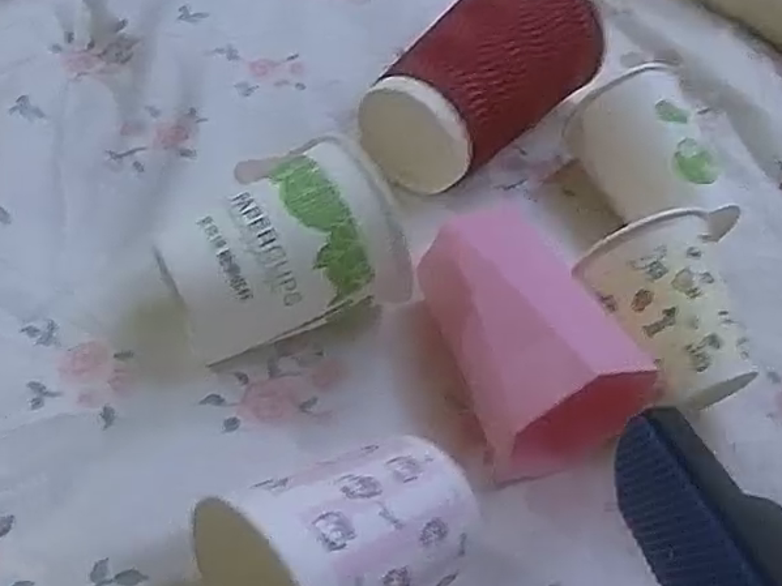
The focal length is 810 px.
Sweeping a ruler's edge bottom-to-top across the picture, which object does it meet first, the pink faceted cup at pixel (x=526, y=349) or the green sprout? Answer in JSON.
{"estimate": "the pink faceted cup"}

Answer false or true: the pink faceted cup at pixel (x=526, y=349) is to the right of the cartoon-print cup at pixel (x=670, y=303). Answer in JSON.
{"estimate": "false"}

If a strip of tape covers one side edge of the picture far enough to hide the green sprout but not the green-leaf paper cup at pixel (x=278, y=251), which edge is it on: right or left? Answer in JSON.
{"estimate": "right"}

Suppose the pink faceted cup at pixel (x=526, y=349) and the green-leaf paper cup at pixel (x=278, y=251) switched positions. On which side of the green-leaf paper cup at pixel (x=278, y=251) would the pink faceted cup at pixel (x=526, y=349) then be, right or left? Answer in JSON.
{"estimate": "left"}

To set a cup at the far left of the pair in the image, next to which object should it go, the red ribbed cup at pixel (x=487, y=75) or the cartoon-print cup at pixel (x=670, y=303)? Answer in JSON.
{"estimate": "the red ribbed cup"}

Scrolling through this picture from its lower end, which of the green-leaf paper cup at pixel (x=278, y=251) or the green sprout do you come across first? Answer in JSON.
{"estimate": "the green-leaf paper cup"}

